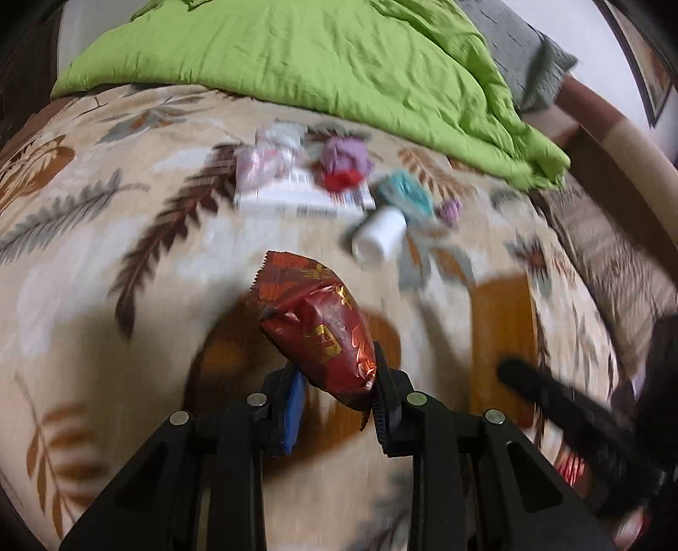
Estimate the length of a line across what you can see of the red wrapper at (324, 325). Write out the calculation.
Actual span ≈ 3.3 cm
Edges: (289, 360), (353, 297)
Apparent span = √((353 − 289)² + (360 − 297)²) = 90 px
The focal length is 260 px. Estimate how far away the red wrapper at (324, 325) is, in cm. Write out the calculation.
Depth = focal length × actual span ÷ apparent span = 260 × 3.3 ÷ 90 = 9.5 cm
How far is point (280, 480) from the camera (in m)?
0.102
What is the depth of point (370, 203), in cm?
22.7
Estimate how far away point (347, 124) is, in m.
0.368
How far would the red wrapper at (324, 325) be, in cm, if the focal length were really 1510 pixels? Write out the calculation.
Depth = focal length × actual span ÷ apparent span = 1510 × 3.3 ÷ 90 = 55.4 cm
